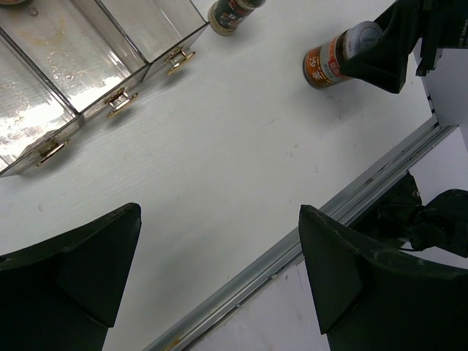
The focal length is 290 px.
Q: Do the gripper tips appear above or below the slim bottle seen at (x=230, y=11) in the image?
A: below
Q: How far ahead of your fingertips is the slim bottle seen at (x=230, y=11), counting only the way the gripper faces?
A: 26.9cm
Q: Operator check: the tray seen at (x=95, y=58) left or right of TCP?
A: left
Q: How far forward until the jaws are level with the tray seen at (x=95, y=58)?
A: 21.2cm
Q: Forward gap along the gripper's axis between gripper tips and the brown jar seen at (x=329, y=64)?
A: 27.5cm
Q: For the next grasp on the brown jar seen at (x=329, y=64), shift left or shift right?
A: right
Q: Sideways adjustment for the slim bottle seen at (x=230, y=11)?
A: 0.6cm right
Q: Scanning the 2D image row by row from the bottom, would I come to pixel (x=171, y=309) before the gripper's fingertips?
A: yes
